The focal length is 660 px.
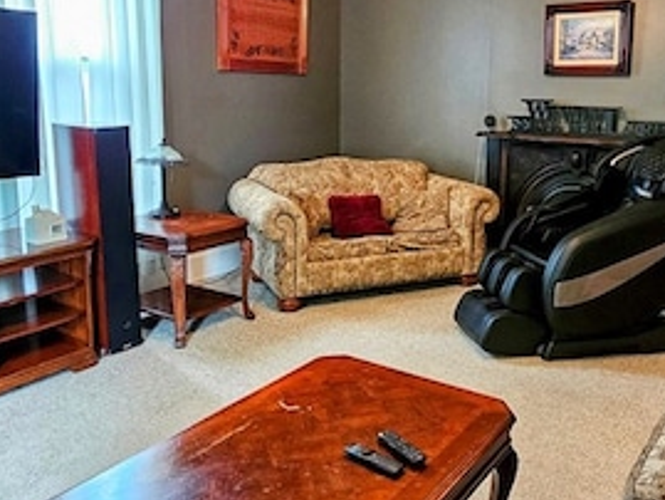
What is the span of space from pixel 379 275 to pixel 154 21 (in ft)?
6.55

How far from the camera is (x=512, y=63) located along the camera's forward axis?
444cm

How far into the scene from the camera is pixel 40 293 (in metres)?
3.11

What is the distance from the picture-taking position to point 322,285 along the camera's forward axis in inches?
155

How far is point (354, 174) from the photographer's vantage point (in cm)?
466

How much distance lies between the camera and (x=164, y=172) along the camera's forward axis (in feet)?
13.4

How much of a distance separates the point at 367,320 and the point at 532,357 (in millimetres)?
945

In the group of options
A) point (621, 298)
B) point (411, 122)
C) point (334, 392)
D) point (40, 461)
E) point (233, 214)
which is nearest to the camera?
point (334, 392)

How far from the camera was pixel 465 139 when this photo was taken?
15.8ft

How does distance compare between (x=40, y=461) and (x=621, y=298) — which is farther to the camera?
(x=621, y=298)

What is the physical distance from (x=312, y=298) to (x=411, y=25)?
2.31 m

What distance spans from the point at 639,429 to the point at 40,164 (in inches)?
116

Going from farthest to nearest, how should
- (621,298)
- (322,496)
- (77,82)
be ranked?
1. (77,82)
2. (621,298)
3. (322,496)

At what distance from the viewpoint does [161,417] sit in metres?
2.78

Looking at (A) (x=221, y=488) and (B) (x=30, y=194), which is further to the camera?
(B) (x=30, y=194)

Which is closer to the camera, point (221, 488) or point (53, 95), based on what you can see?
point (221, 488)

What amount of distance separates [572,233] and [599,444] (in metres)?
1.00

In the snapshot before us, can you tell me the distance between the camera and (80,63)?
142 inches

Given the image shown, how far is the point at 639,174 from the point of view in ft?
10.2

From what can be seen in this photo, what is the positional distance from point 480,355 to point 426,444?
1661 mm

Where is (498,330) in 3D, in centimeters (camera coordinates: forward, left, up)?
(313, -80, -37)

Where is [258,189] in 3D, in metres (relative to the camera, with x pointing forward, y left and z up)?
(4.09, 0.43, 0.39)

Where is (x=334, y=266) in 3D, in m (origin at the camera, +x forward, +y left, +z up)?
(3.95, -0.04, -0.07)
